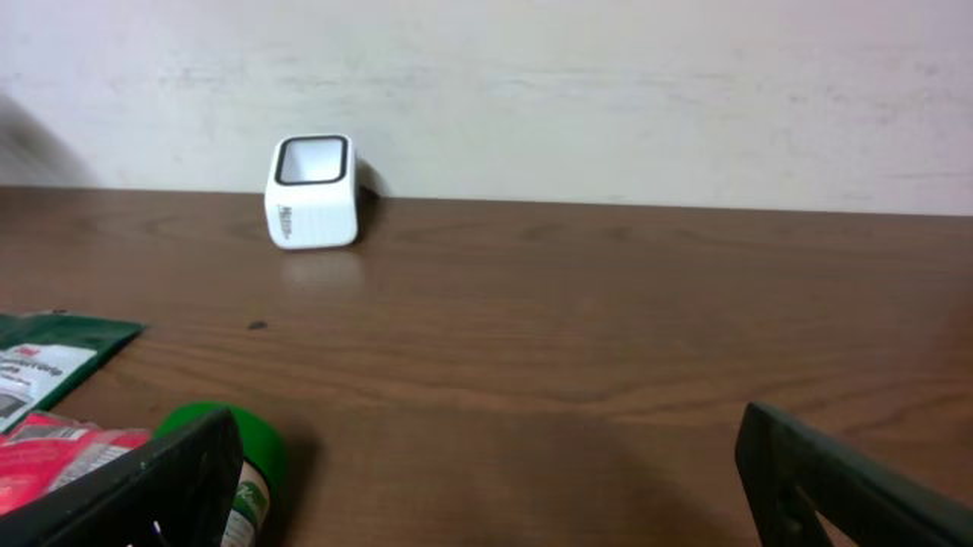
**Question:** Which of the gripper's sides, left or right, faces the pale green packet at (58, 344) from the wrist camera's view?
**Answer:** left

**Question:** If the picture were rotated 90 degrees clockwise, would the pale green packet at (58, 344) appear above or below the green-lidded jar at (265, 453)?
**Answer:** above

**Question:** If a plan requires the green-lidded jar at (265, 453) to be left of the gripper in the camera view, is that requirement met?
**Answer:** yes

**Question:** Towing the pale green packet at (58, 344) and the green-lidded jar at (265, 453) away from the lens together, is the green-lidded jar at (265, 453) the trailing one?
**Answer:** yes

